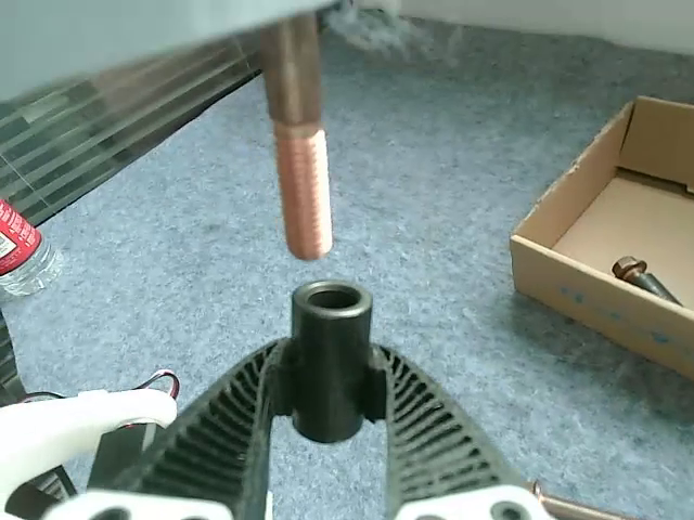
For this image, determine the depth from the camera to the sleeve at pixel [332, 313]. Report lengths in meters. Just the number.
0.107
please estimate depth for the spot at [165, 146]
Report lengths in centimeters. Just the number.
62.0
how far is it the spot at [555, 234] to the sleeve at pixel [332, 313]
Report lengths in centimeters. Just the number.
26.7
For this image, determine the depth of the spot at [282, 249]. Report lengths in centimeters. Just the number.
42.4
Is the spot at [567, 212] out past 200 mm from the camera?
Yes.
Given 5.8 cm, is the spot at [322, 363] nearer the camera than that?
No.
